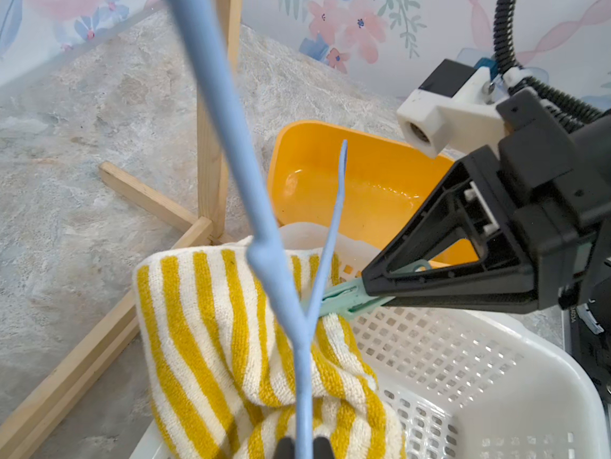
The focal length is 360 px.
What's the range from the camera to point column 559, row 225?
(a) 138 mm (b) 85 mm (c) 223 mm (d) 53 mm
(a)
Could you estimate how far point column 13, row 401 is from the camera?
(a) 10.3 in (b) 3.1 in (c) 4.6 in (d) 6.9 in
(a)
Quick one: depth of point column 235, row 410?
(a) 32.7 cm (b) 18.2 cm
(b)
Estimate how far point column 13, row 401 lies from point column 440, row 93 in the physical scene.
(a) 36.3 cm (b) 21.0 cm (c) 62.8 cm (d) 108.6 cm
(a)
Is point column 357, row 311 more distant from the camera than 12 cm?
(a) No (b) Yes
(b)
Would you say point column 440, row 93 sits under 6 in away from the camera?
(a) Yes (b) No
(b)
